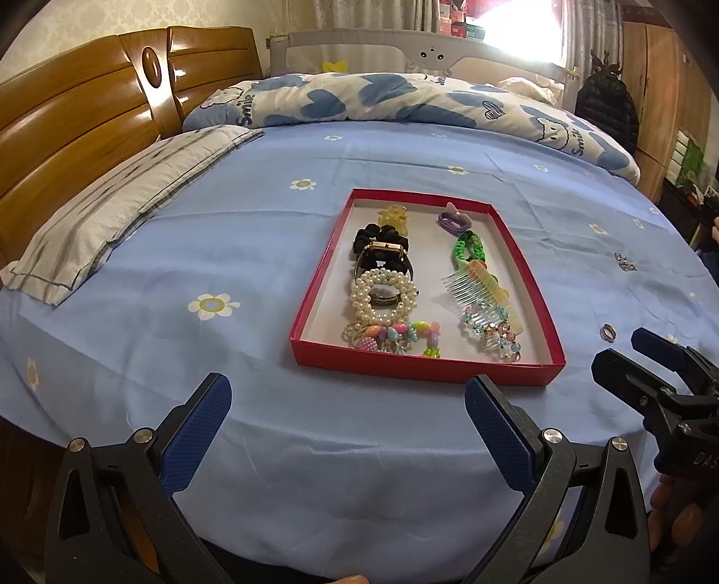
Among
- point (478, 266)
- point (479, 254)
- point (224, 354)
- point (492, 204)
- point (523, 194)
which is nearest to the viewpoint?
point (224, 354)

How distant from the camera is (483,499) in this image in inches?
5.00

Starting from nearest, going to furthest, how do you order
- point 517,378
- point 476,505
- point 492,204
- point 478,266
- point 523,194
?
point 476,505, point 517,378, point 478,266, point 492,204, point 523,194

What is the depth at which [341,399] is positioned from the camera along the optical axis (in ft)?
0.592

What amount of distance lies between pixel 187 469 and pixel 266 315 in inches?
7.13

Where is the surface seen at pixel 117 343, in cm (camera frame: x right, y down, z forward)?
(-24.0, 5.0, 19.8)

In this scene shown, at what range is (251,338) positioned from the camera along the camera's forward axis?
8.42 inches

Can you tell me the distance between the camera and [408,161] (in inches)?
21.43

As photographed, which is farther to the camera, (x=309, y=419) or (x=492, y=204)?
(x=492, y=204)

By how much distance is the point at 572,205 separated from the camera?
0.464 meters

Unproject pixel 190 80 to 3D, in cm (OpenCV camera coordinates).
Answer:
(-70.8, -91.3, 76.8)

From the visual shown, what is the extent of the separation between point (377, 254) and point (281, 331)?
0.117 meters

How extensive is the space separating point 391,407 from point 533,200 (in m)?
0.492

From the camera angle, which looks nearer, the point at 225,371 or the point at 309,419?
the point at 309,419

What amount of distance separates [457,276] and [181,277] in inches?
11.78

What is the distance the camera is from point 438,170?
0.521 m

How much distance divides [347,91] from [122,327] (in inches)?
36.41

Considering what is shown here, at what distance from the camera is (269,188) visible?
0.449 metres

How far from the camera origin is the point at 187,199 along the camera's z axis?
0.440 m

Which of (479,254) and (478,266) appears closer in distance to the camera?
(478,266)

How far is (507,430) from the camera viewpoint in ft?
0.237

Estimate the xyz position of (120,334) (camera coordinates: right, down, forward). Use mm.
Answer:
(-242, 42, 205)

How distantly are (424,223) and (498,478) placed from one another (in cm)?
31.9
